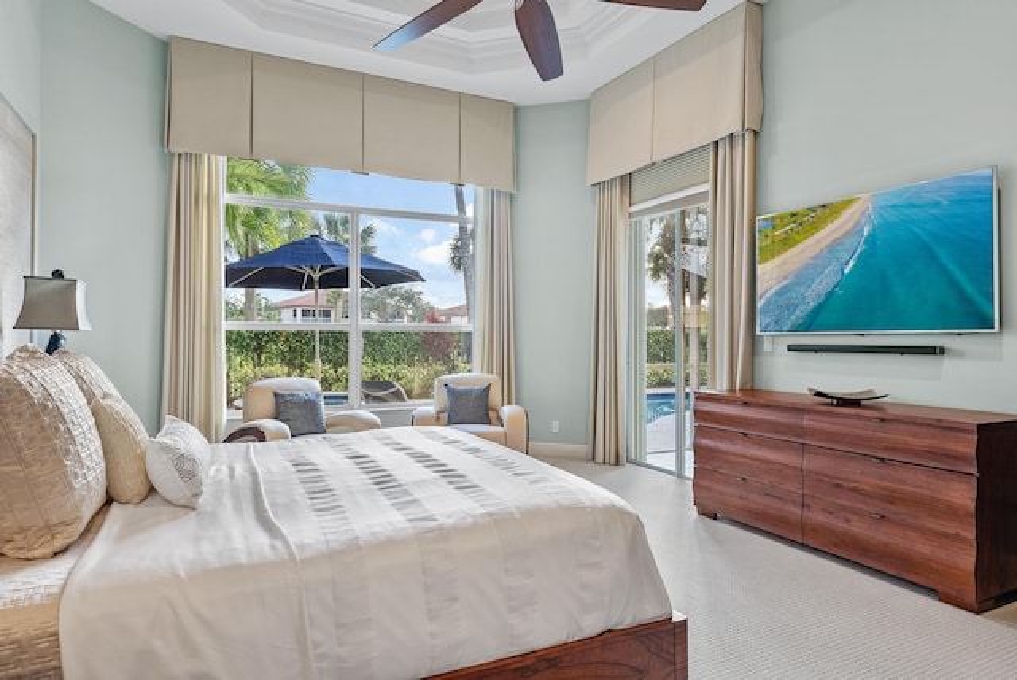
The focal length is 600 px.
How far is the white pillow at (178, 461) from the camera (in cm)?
181.2
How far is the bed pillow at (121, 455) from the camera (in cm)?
182.4
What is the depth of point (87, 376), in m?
2.086
